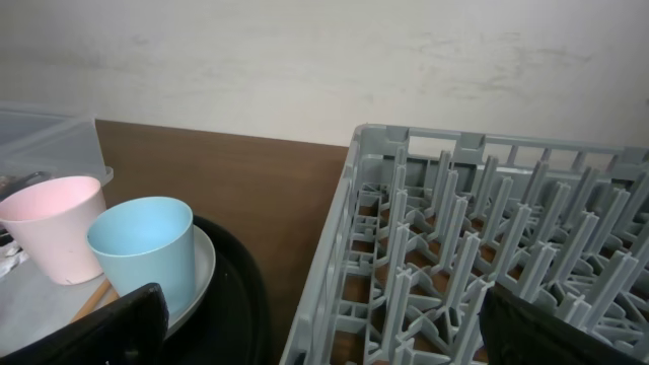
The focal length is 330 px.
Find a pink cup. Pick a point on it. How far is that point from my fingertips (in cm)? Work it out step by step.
Where the fingertips would meet: at (320, 302), depth ≈ 9.5 cm
Pink cup: at (32, 222), depth ≈ 26.0 cm
Ahead = object depth − fingertip depth = 26.0 − 9.5 = 16.5 cm
Right of the fingertips ≈ -23.0 cm
Down from the fingertips ≈ -0.2 cm
Total distance = √(ahead² + right² + down²) = √(16.5² + (-23.0)² + (-0.2)²) = 28.3 cm
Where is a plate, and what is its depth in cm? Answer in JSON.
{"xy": [204, 247], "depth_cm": 33.8}
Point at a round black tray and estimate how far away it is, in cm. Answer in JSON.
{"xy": [224, 335], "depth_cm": 27.1}
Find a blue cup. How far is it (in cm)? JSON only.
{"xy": [140, 233], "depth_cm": 28.8}
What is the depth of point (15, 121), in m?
0.497
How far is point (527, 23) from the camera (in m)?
0.481
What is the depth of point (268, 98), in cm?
62.9
